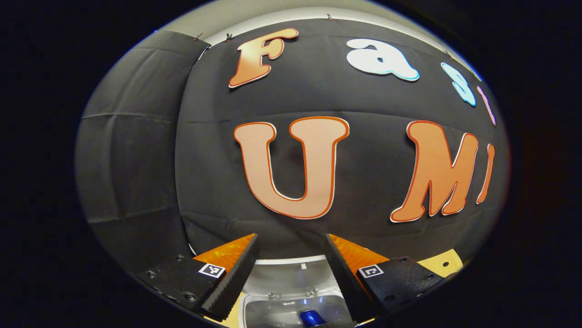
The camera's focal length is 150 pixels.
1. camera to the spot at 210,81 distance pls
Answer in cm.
48.6 cm
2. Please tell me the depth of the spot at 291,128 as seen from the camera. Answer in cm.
36.8 cm
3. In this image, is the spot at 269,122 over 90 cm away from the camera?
no
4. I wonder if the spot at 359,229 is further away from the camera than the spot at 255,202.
no
